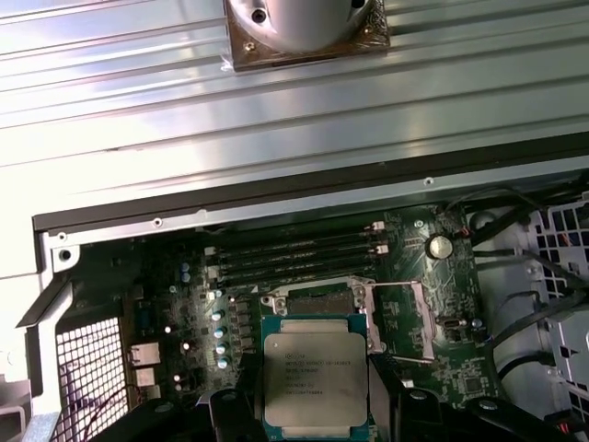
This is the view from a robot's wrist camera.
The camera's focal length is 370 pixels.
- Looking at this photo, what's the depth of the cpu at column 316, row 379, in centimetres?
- Roughly 14.9 cm
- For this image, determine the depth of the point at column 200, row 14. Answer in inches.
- Roughly 14.2 in
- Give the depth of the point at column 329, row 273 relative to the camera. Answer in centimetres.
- Roughly 32.7 cm
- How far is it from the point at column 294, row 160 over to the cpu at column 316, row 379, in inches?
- Roughly 9.1 in
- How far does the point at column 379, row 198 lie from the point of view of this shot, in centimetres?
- Roughly 18.4 cm
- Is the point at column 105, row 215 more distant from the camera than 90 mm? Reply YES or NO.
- YES
